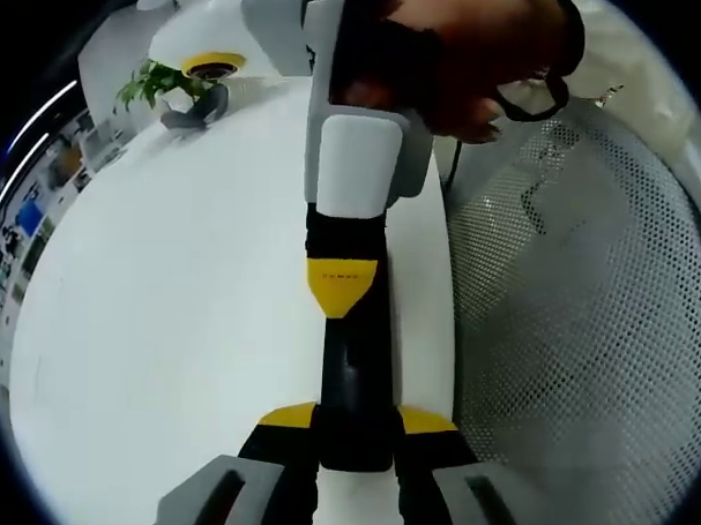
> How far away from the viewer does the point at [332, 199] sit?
63 mm
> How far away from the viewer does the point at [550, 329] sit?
103 mm
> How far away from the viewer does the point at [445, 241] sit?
182 mm
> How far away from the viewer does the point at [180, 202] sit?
239 mm
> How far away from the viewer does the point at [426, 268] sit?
169 mm
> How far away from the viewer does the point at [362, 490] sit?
87 mm
